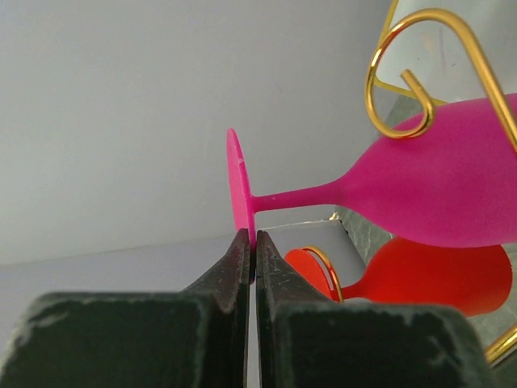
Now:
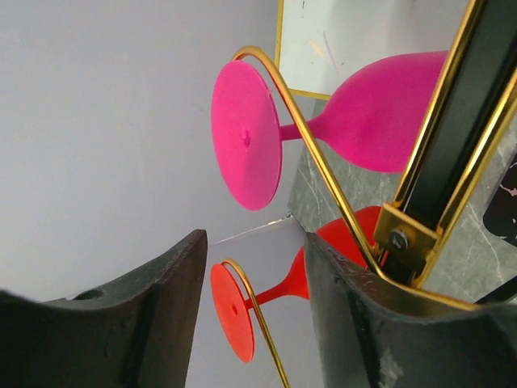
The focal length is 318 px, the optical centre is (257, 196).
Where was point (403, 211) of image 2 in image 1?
moved
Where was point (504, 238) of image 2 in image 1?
out of view
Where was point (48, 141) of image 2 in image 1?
[130, 93]
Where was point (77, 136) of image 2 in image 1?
[158, 94]
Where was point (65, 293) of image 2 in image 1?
[107, 247]
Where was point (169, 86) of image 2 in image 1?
[256, 60]
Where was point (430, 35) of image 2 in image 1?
out of view
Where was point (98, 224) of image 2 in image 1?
[154, 186]
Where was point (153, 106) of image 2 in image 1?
[236, 77]
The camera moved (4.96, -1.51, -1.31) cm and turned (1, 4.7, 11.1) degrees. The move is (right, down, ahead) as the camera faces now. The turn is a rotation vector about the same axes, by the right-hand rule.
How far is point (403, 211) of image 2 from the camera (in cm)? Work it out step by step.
Same point in image 1: it moved, so can't triangulate
Depth ≈ 9.9 cm
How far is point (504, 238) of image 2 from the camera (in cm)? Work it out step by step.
Same point in image 1: out of view, so can't triangulate
Depth ≈ 31.6 cm
